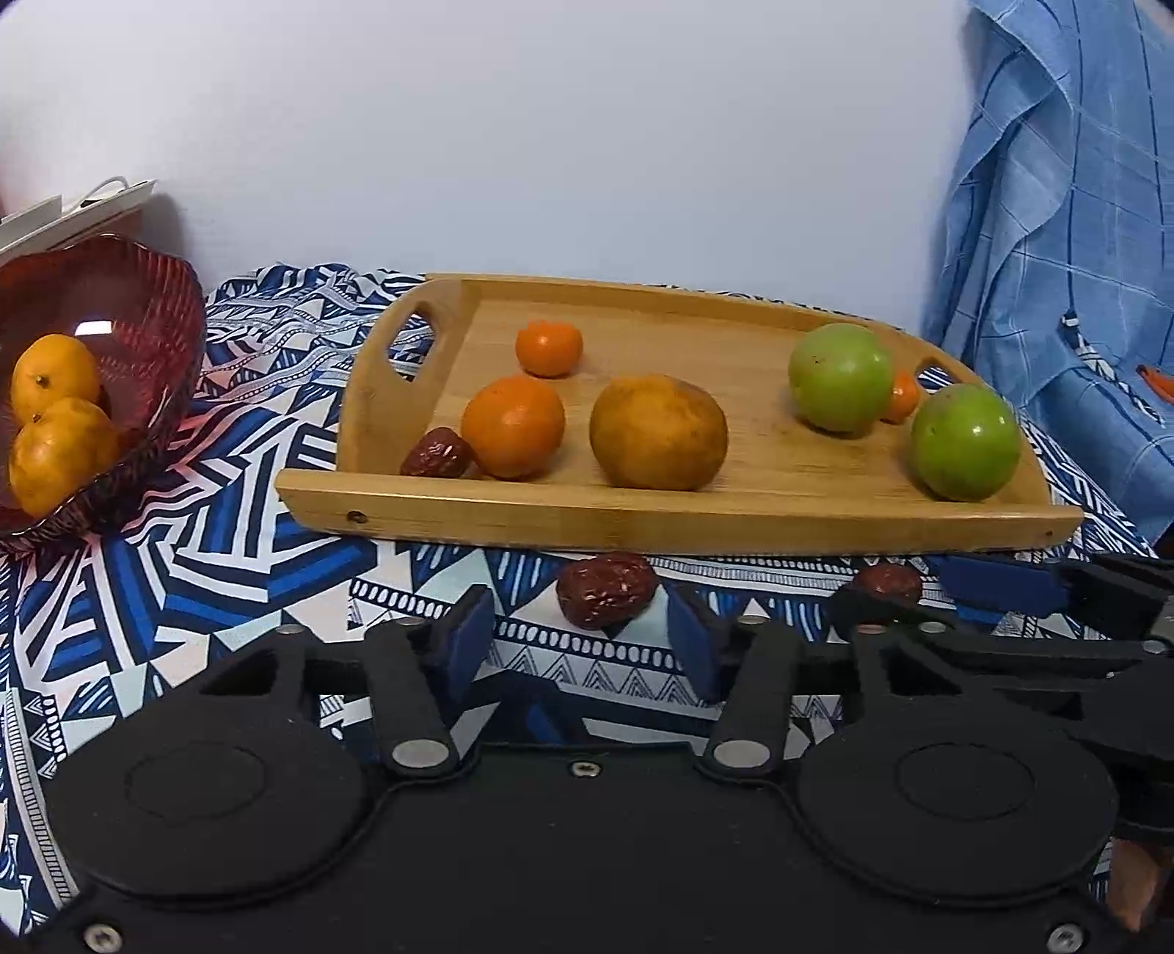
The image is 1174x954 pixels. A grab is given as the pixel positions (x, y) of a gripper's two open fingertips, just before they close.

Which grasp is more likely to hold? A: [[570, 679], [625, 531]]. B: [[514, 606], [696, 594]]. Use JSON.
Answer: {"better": "B", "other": "blocked"}

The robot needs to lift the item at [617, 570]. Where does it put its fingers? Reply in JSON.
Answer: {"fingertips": [[535, 601], [677, 599]]}

